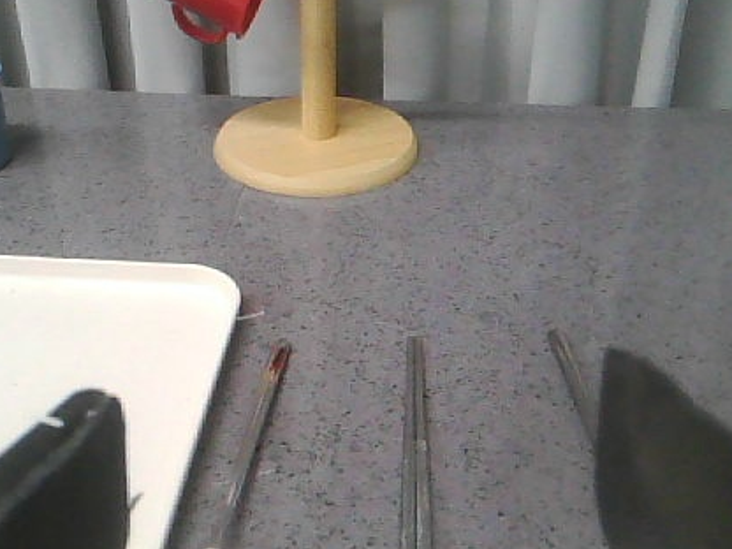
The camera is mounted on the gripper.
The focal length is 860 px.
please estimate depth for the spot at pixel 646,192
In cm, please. 58.2 centimetres
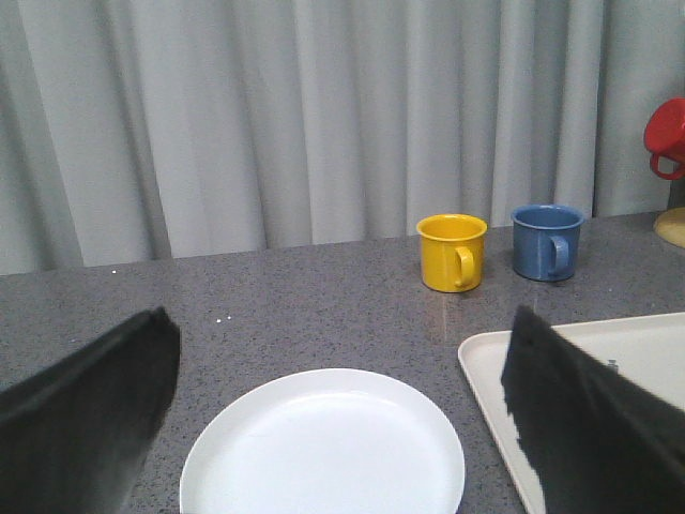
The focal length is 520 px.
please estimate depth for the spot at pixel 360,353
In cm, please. 49.2 centimetres
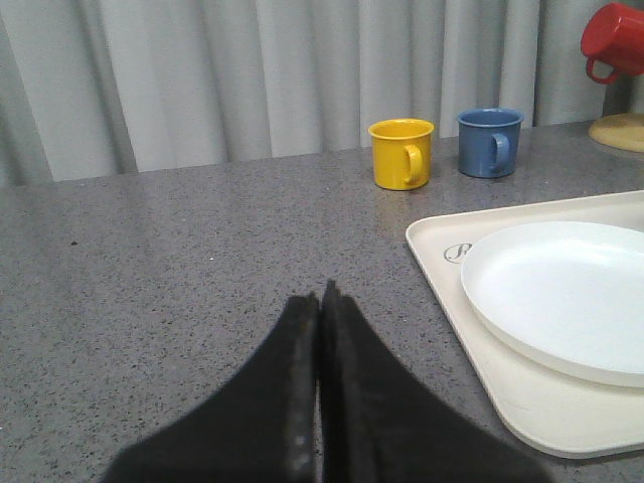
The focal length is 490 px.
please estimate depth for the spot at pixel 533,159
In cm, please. 63.8 centimetres
